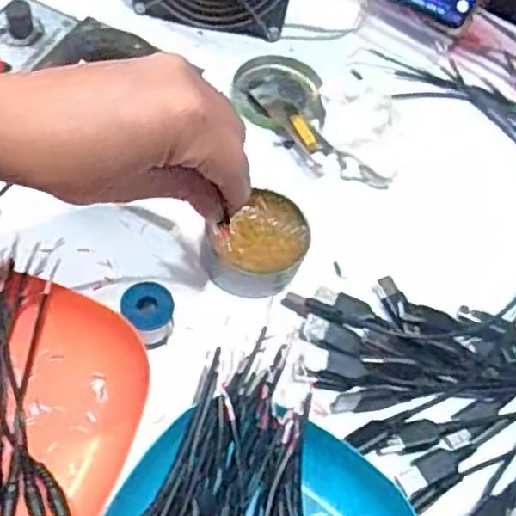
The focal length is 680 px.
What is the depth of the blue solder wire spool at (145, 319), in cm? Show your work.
Opposite edges: (149, 281), (149, 349)
Real size: about 3.9 cm
Size in the image = 349 - 281 = 68 px
Distance = focal length * real size / size in the image = 680 * 3.9 / 68 = 39.0 cm
